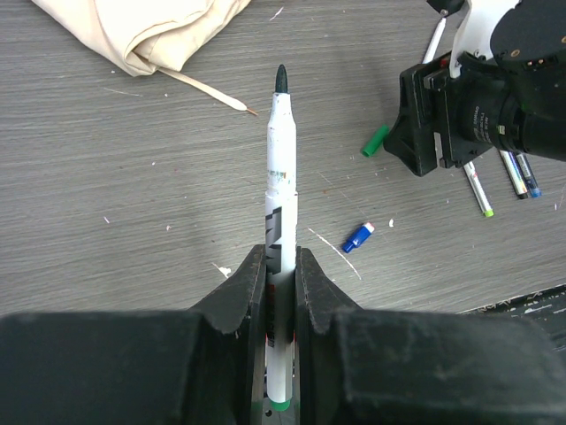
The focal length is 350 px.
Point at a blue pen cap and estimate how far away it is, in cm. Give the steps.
Pixel: (364, 232)
Edge pixels: (344, 251), (370, 224)
Apparent size = √((370 - 344)² + (251 - 224)²) = 37 px
True size ≈ 4.0 cm
Depth = focal length · true size / apparent size = 350 · 4.0 / 37 = 37.8 cm
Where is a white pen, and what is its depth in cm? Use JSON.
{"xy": [281, 207], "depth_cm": 10.1}
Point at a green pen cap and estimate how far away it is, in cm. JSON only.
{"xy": [376, 142], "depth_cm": 39.2}
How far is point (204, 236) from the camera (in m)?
0.342
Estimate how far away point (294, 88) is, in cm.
38.4
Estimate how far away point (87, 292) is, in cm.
31.4
